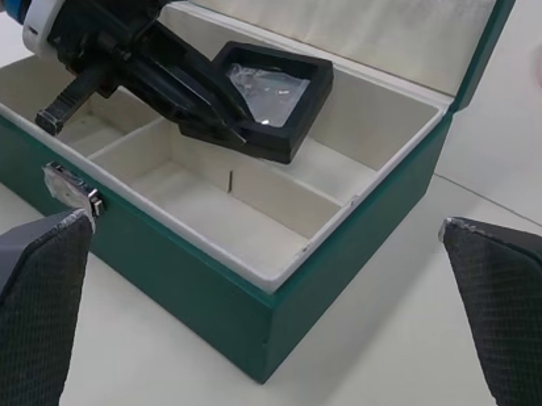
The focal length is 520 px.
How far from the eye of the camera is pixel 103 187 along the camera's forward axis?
225 millimetres

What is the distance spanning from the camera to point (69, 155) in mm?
233

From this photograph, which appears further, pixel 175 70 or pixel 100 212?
pixel 175 70

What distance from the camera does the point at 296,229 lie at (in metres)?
0.29

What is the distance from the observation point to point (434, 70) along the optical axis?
30.5 centimetres

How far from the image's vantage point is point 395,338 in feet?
0.82

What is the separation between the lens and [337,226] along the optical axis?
0.22 meters

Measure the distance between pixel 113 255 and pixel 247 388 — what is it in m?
0.09

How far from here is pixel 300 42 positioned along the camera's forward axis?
0.34 metres

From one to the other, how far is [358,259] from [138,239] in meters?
0.11

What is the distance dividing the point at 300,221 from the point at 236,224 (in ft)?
0.12

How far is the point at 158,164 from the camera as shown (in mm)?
314

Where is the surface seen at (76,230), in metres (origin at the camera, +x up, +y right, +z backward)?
(-0.005, -0.035, -0.091)

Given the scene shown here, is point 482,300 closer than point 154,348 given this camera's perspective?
Yes

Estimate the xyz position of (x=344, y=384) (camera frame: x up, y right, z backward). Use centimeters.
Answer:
(-7.9, 3.1, -22.9)

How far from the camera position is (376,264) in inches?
11.10

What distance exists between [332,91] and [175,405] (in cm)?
20.4

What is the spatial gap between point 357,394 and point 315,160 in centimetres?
15.2

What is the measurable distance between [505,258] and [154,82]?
206 millimetres

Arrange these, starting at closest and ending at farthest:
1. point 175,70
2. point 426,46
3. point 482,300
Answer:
point 482,300
point 175,70
point 426,46

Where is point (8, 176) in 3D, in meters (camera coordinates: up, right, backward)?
(0.015, -0.153, -0.287)

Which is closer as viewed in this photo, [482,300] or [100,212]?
[482,300]

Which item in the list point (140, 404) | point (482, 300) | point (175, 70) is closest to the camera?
point (482, 300)
